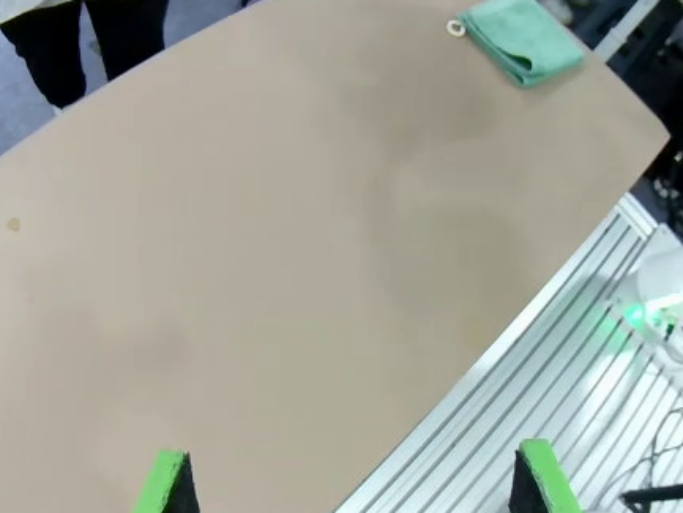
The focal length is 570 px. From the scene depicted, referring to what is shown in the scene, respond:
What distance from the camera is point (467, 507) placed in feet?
2.415

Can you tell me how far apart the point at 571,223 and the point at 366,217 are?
0.309m

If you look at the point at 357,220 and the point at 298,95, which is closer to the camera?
the point at 357,220

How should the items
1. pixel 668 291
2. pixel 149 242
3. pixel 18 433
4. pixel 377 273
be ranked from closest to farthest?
pixel 18 433, pixel 149 242, pixel 377 273, pixel 668 291

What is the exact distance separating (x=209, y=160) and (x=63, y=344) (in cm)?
28.7

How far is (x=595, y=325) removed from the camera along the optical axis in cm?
89.3

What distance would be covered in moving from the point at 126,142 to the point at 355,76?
1.096 feet

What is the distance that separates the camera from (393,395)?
63.8 cm

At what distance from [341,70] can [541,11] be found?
413mm

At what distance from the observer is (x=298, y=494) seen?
573mm

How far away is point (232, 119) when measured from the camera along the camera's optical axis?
2.415 ft

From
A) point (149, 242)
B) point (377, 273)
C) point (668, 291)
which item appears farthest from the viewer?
point (668, 291)

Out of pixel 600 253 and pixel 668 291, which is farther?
pixel 600 253

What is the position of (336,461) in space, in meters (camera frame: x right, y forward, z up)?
(-0.006, 0.595, -0.222)

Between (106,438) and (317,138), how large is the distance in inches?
17.89

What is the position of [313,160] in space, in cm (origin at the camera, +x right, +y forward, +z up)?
(-3.7, 73.5, 12.5)

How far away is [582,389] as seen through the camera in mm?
843

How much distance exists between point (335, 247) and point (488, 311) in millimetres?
208

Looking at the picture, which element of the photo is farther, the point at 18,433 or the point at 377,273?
the point at 377,273

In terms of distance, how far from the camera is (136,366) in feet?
1.941

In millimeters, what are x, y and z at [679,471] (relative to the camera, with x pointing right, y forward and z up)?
(589, 826, -363)

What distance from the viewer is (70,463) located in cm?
53.6

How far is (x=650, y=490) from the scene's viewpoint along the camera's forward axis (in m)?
0.678
